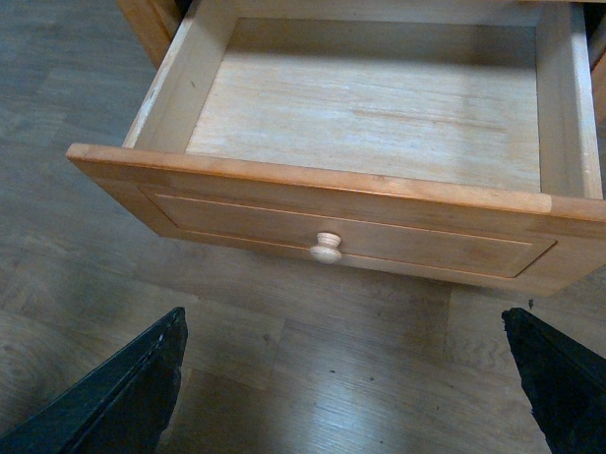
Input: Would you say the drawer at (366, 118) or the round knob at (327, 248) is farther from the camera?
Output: The drawer.
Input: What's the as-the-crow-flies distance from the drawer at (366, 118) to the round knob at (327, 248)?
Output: About 0.16 m.
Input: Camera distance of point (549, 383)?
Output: About 0.08 m.
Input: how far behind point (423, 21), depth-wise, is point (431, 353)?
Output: About 0.14 m.
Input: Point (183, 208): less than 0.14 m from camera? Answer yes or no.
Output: No.
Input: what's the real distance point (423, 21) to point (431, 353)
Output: About 0.43 m.
